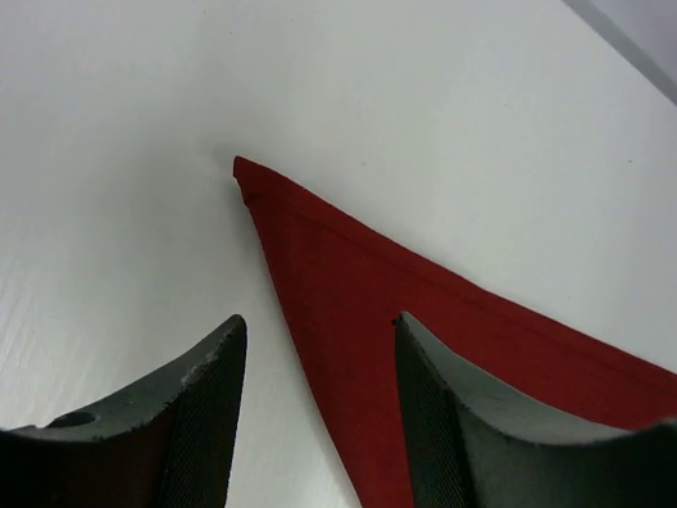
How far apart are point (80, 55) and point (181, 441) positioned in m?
0.17

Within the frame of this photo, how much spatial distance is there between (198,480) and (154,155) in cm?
14.4

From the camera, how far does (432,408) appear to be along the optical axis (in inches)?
3.74

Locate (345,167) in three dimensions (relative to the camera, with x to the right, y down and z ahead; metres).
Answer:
(0.003, -0.041, 0.245)

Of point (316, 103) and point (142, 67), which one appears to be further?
point (316, 103)

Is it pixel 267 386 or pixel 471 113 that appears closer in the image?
pixel 267 386

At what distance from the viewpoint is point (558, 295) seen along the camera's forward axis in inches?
12.42

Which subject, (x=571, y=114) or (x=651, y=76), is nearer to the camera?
(x=571, y=114)

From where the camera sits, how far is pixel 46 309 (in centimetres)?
18.0

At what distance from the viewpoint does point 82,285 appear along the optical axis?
0.19 m

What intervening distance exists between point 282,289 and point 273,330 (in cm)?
1.9

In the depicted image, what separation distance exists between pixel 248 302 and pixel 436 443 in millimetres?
139

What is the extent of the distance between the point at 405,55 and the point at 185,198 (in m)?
0.14

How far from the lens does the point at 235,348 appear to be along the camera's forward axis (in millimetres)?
127

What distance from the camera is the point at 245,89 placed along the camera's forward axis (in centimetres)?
22.2

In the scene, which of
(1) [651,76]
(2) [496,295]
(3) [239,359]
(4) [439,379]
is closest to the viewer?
(4) [439,379]

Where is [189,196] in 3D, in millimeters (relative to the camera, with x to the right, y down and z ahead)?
(-62, -23, 207)

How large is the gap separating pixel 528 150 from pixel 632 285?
0.13 metres

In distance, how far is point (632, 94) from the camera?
36.8 centimetres

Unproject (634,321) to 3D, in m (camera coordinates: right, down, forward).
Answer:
(0.203, 0.047, 0.353)

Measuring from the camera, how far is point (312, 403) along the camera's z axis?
23.1 centimetres

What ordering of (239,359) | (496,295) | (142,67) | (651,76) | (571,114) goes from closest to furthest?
1. (239,359)
2. (142,67)
3. (496,295)
4. (571,114)
5. (651,76)

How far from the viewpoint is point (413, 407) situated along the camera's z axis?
116mm
